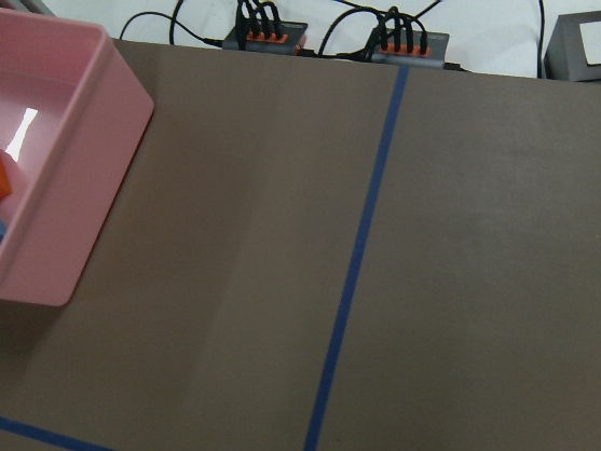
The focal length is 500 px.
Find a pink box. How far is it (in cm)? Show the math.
Pixel: (76, 107)
Endpoints: (76, 22), (76, 284)
Apparent size = 284 - 22 = 262 px
Real size ≈ 22.8 cm
Depth = focal length * real size / apparent size = 500 * 22.8 / 262 = 43.5 cm
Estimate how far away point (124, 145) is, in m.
0.472
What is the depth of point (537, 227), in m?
0.416
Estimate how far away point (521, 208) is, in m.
0.422
